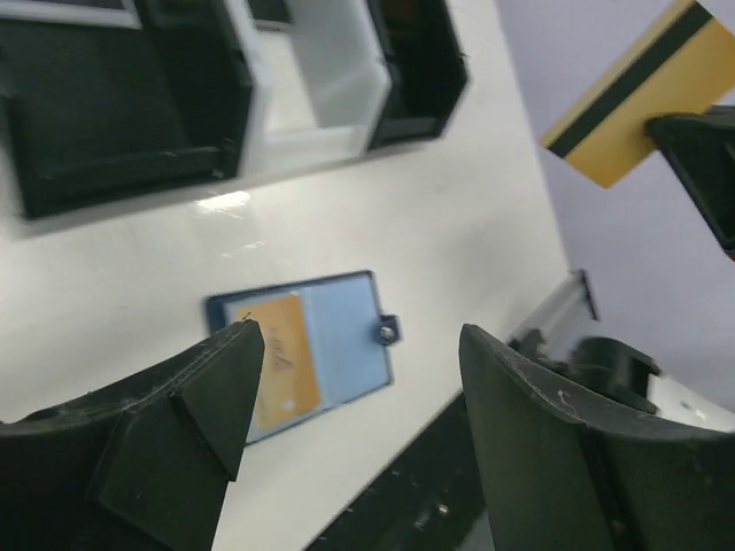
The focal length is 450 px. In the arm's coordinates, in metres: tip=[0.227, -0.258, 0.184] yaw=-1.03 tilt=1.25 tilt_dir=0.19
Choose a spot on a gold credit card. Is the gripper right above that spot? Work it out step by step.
Gold credit card: pixel (289, 387)
Where the gripper would land: (161, 348)
Error right in the picture ≈ 0.091 m
Error up in the picture ≈ -0.024 m
Picture right, in the arm's axes = (cos(yaw), sin(yaw)) = (cos(-1.03), sin(-1.03)) = (0.515, -0.857)
Picture up, in the arm's axes = (-sin(yaw), cos(yaw)) = (0.857, 0.515)
Move = error right × picture right + error up × picture up = 0.091 × (0.515, -0.857) + (-0.024) × (0.857, 0.515) = (0.026, -0.090) m
Target = tip + move = (0.227, -0.258) + (0.026, -0.090) = (0.253, -0.348) m
Distance to move = √(0.026² + (-0.090)²) = 0.094 m
Lined up (within 0.02 m)? 0.094 ≥ 0.02, so no
